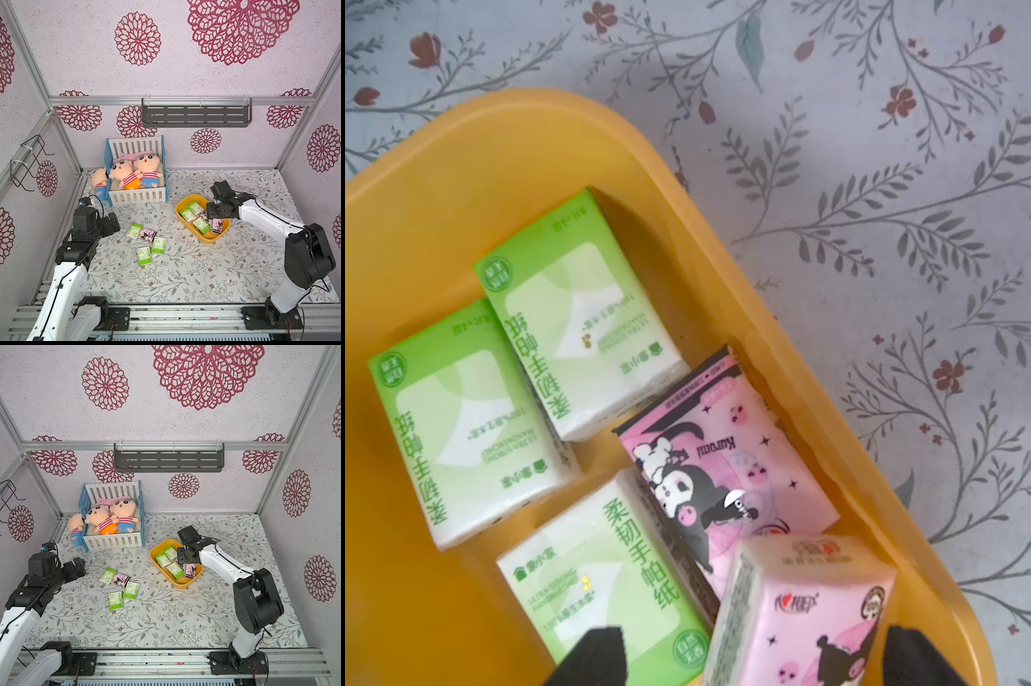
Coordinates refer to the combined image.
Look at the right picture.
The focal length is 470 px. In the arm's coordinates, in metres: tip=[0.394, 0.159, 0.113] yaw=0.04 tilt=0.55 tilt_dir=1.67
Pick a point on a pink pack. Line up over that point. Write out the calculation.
Pink pack: at (783, 664)
Going straight down, the gripper lands at: (758, 602)
Gap right in the picture ≈ 0.007 m
Gap up in the picture ≈ -0.019 m
Picture right, in the arm's axes = (cos(yaw), sin(yaw)) = (cos(0.04), sin(0.04)) = (0.999, 0.040)
Picture up, in the arm's axes = (-sin(yaw), cos(yaw)) = (-0.040, 0.999)
Move = gap right × picture right + gap up × picture up = 0.007 × (0.999, 0.040) + (-0.019) × (-0.040, 0.999) = (0.008, -0.019) m
New position = tip + move = (0.394, 0.159) + (0.008, -0.019) = (0.402, 0.140) m
Length of the move = √(0.008² + (-0.019)²) = 0.021 m
Lined up already (within 0.02 m)? 0.021 ≥ 0.02, so no
